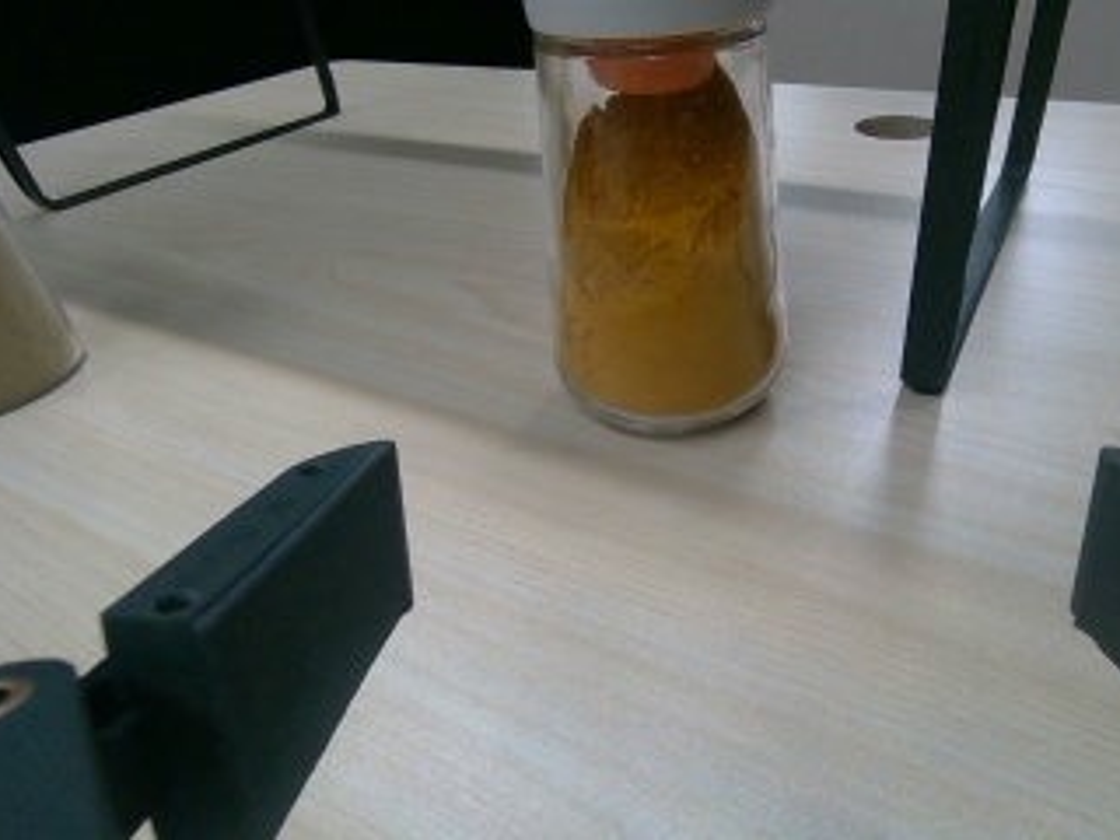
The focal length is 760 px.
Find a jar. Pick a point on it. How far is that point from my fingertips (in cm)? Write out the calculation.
Where the fingertips would meet: pixel (727, 463), depth ~ 11.2 cm
Jar: pixel (649, 64), depth ~ 11.0 cm
Forward = object depth - fingertip depth = 11.0 - 11.2 = -0.2 cm
Right of the fingertips ~ -1.1 cm
Down from the fingertips ~ -5.8 cm
Straight-line distance = sqrt(forward**2 + right**2 + down**2) = sqrt((-0.2)**2 + (-1.1)**2 + (-5.8)**2) = 5.9 cm
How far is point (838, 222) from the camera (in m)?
0.217
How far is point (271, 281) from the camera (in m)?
0.207
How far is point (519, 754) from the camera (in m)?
0.093
